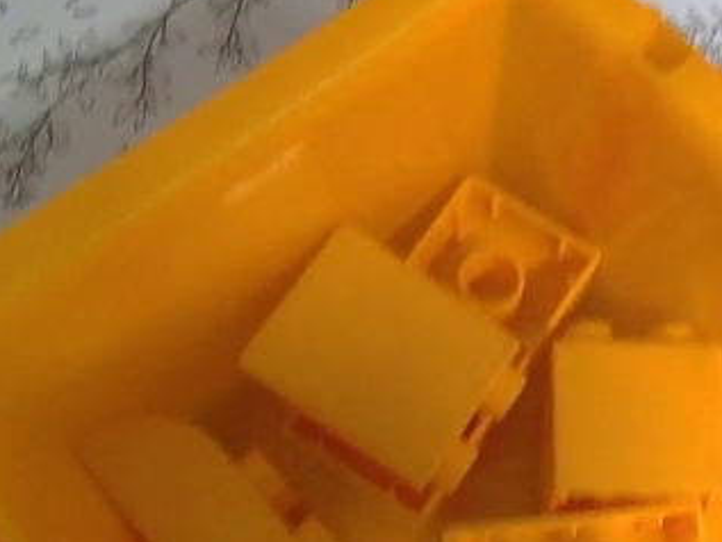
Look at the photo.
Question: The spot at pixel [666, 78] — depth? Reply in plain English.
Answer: Approximately 13.0 centimeters.

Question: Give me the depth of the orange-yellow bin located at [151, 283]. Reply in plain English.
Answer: Close to 13.6 centimeters.

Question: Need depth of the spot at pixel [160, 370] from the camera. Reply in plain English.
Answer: About 15.5 centimeters from the camera.

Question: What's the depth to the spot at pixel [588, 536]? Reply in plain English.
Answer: I'd estimate 14.2 centimeters.

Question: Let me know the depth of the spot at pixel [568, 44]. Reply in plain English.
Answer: Close to 14.0 centimeters.

